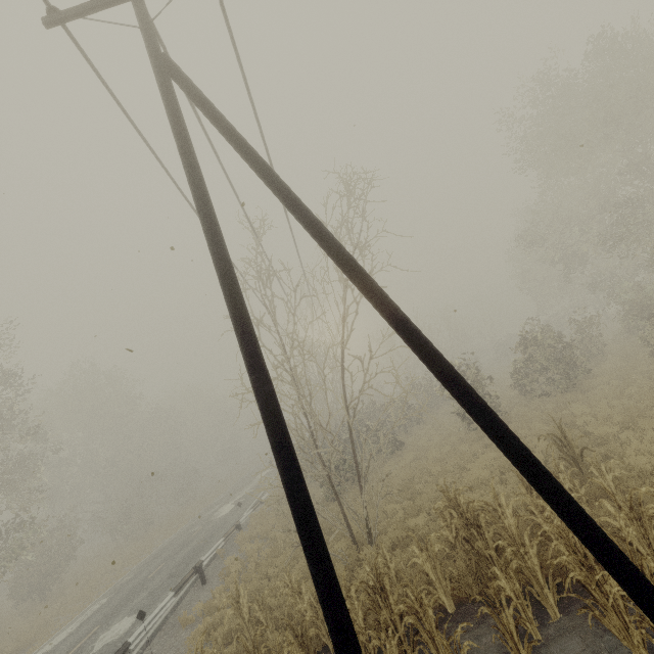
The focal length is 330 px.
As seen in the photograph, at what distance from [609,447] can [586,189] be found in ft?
65.3

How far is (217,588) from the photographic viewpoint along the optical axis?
11.6 meters

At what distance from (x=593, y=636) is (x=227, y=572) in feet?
39.5

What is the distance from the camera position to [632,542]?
5234mm

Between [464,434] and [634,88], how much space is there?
21.7 metres

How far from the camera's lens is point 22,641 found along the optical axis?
602 inches

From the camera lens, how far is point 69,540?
961 inches

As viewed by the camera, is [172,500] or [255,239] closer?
[255,239]

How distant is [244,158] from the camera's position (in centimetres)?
467

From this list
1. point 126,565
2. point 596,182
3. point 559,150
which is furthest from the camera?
point 596,182

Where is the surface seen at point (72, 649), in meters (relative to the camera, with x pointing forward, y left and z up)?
(12.09, 9.43, -11.92)

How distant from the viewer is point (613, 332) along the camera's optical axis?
25328 mm

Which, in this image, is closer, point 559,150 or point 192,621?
point 192,621

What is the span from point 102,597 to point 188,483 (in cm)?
2355

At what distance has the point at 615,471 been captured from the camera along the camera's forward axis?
23.4 ft

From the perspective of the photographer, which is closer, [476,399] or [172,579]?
[476,399]

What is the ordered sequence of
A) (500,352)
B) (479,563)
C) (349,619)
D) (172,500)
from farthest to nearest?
(500,352) > (172,500) > (479,563) > (349,619)

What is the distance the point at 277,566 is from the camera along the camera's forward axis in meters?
11.8

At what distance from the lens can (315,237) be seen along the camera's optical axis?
172 inches

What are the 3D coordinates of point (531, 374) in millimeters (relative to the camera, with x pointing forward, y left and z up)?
(17703, -11092, -2572)
